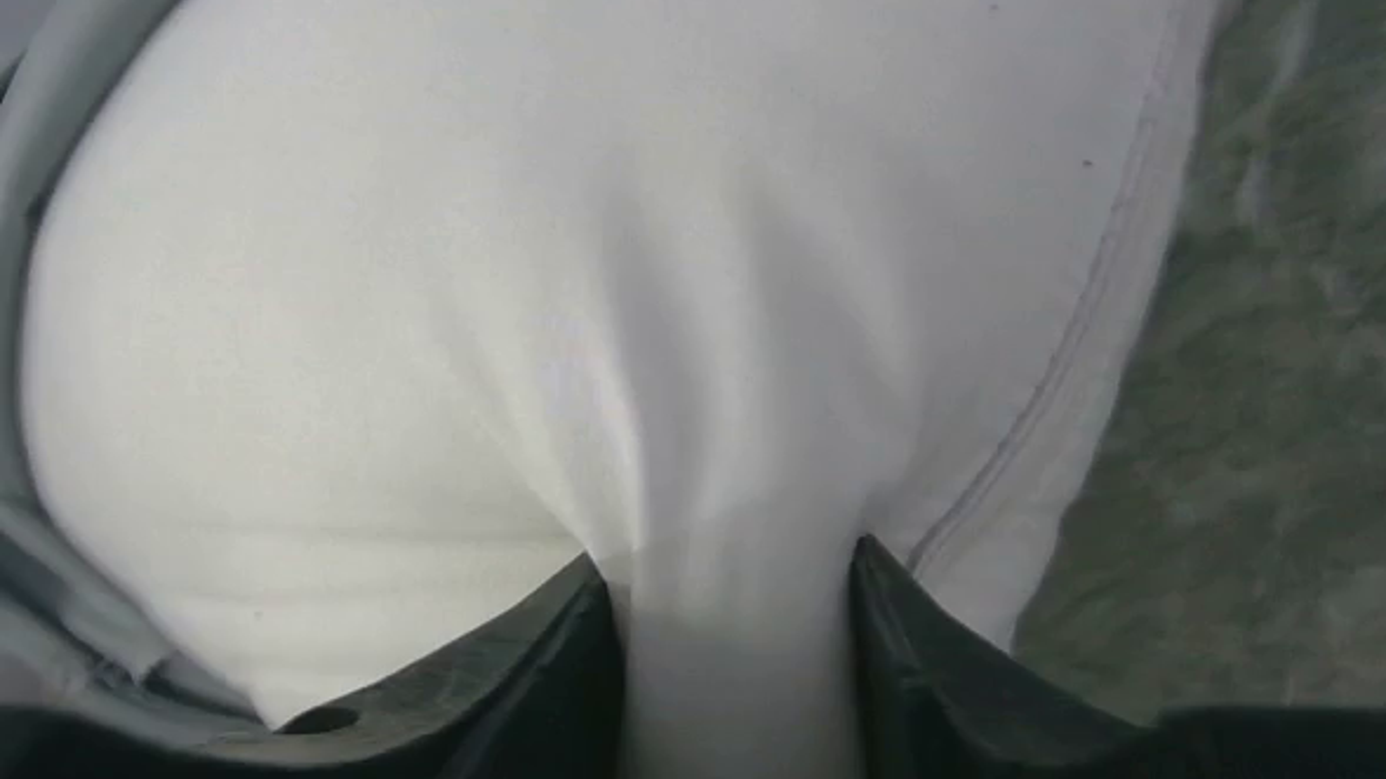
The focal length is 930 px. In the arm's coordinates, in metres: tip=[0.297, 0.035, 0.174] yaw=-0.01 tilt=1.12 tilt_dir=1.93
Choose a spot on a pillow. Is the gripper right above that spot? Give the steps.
Pillow: pixel (634, 184)
Where the gripper would land: (1085, 554)
Gap right in the picture ≈ -0.021 m
Gap up in the picture ≈ 0.065 m
Picture right, in the arm's axes = (cos(yaw), sin(yaw)) = (cos(-0.01), sin(-0.01)) = (1.000, -0.010)
Picture up, in the arm's axes = (-sin(yaw), cos(yaw)) = (0.010, 1.000)
Move = gap right × picture right + gap up × picture up = -0.021 × (1.000, -0.010) + 0.065 × (0.010, 1.000) = (-0.020, 0.065) m
New position = tip + move = (0.297, 0.035) + (-0.020, 0.065) = (0.277, 0.100) m
Distance to move = √((-0.020)² + 0.065²) = 0.068 m
Lined up (within 0.02 m)? 0.068 ≥ 0.02, so no
